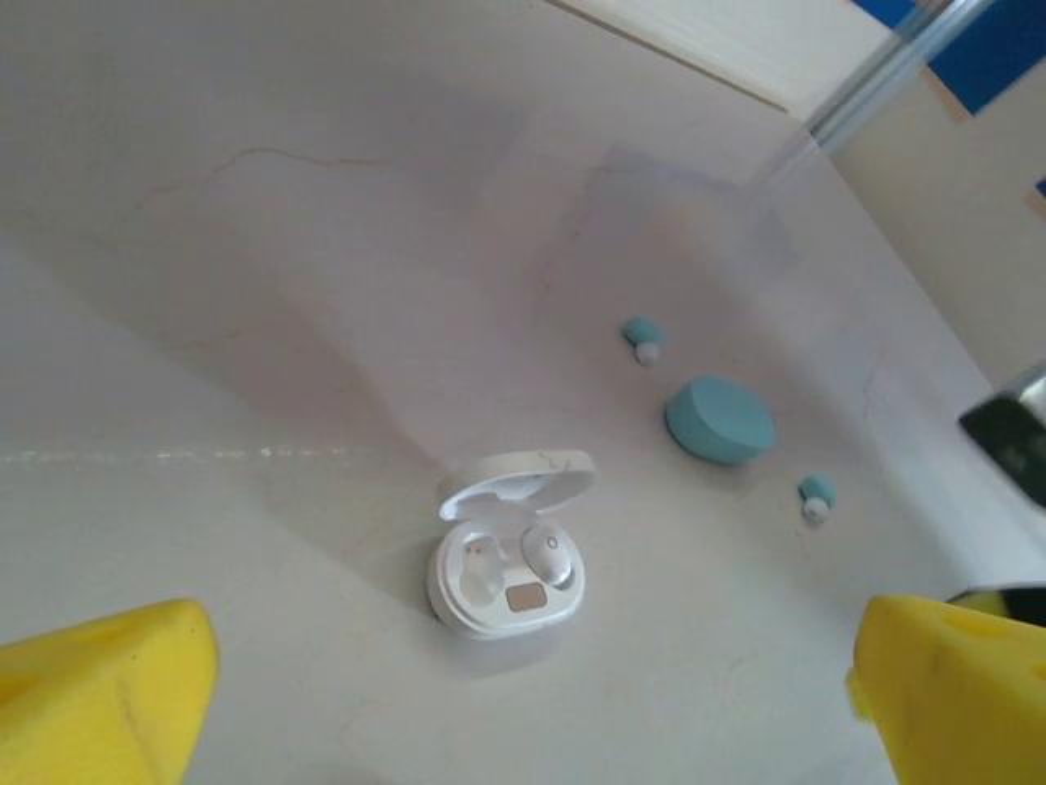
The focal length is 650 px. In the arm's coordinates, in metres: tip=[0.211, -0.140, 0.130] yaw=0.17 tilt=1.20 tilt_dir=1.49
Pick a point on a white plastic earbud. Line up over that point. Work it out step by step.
White plastic earbud: at (543, 543)
Spot straight below the gripper: (301, 758)
Offset right in the image ~ 0.064 m
Offset up in the image ~ 0.068 m
Image right, in the arm's axes = (cos(yaw), sin(yaw)) = (cos(0.17), sin(0.17)) = (0.986, 0.169)
Image up, in the arm's axes = (-sin(yaw), cos(yaw)) = (-0.169, 0.986)
Move = offset right * image right + offset up * image up = 0.064 * (0.986, 0.169) + 0.068 * (-0.169, 0.986) = (0.052, 0.078) m
Target = tip + move = (0.211, -0.140) + (0.052, 0.078) = (0.263, -0.062) m
Length of the move = sqrt(0.052**2 + 0.078**2) = 0.094 m
Lined up already (within 0.02 m)? 0.094 >= 0.02, so no
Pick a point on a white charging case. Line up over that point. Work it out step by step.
White charging case: at (487, 596)
Spot straight below the gripper: (301, 758)
Offset right in the image ~ 0.047 m
Offset up in the image ~ 0.048 m
Image right, in the arm's axes = (cos(yaw), sin(yaw)) = (cos(0.17), sin(0.17)) = (0.986, 0.169)
Image up, in the arm's axes = (-sin(yaw), cos(yaw)) = (-0.169, 0.986)
Move = offset right * image right + offset up * image up = 0.047 * (0.986, 0.169) + 0.048 * (-0.169, 0.986) = (0.038, 0.055) m
Target = tip + move = (0.211, -0.140) + (0.038, 0.055) = (0.249, -0.085) m
Length of the move = sqrt(0.038**2 + 0.055**2) = 0.067 m
Lined up already (within 0.02 m)? 0.067 >= 0.02, so no
